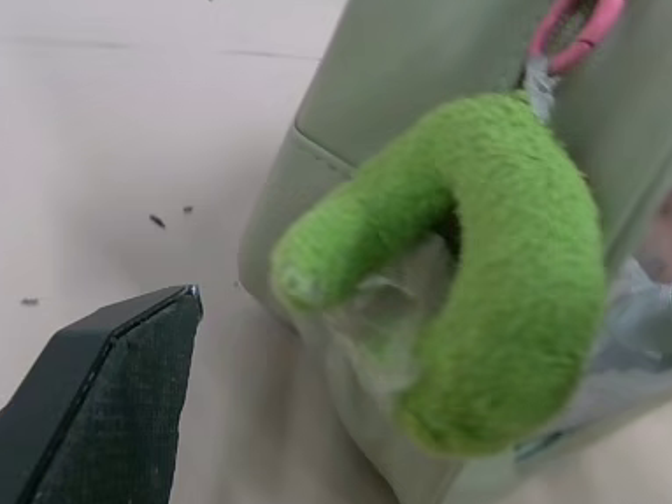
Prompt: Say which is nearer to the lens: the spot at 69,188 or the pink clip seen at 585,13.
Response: The pink clip seen at 585,13.

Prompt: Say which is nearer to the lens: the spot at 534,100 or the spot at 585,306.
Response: The spot at 585,306.

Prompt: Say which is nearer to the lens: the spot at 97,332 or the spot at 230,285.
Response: The spot at 97,332.

